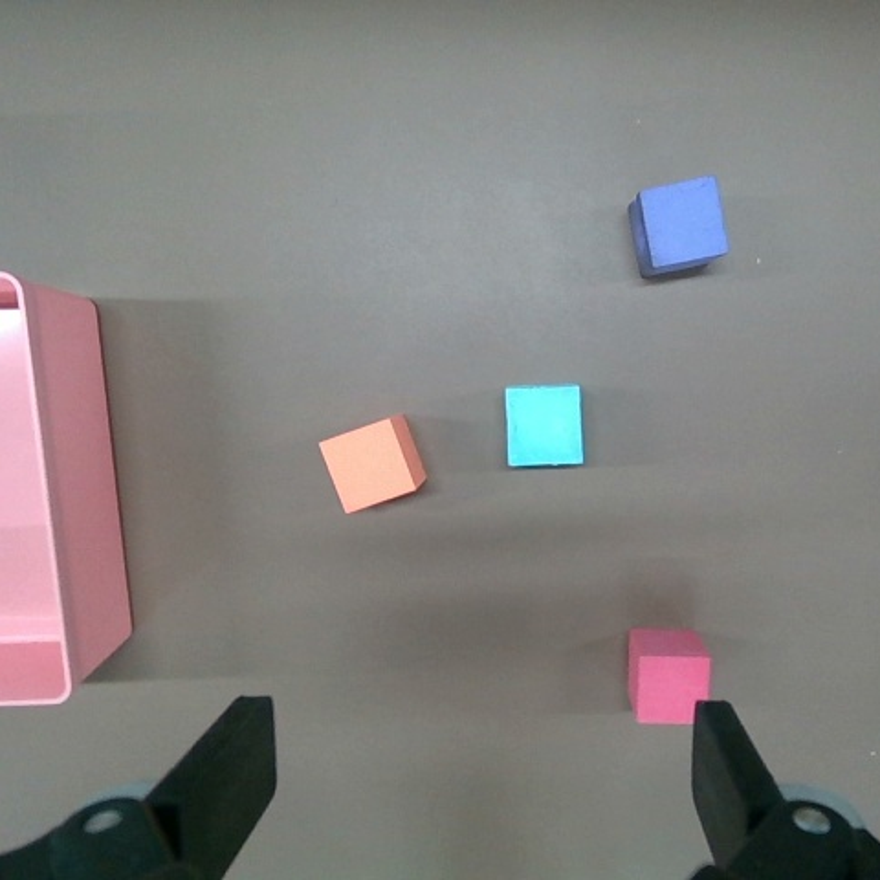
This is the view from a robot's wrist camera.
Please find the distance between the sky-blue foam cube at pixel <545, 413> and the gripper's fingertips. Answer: Approximately 398 millimeters.
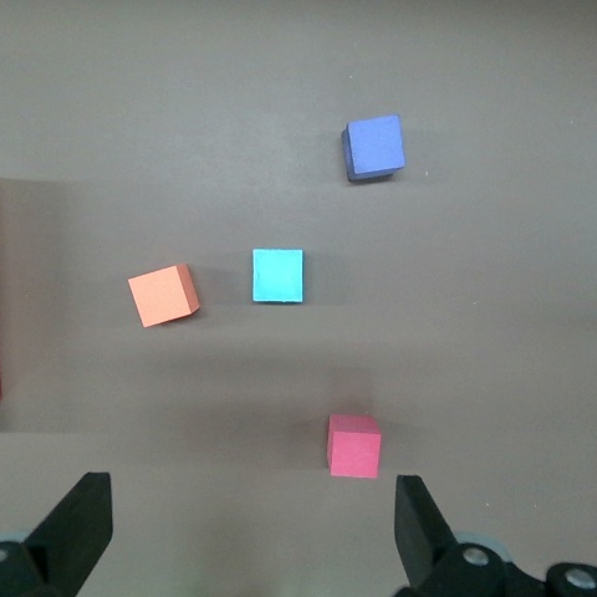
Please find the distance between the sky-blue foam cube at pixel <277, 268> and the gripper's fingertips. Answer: Approximately 414 millimeters.
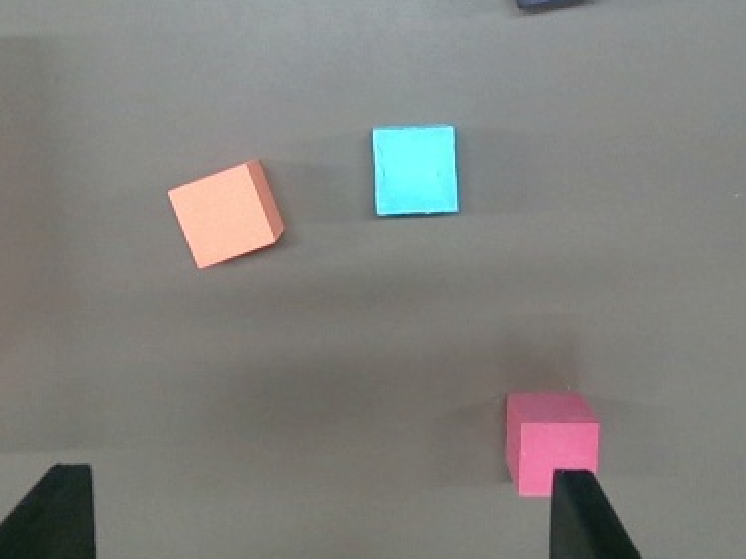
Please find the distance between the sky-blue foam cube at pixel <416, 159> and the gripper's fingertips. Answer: Approximately 397 millimeters.
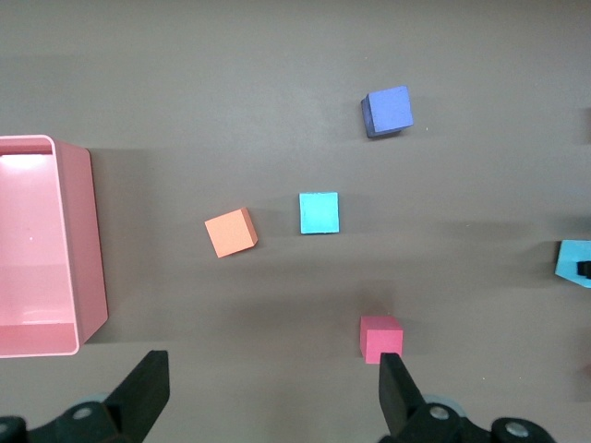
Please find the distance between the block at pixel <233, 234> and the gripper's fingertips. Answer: Approximately 397 millimeters.
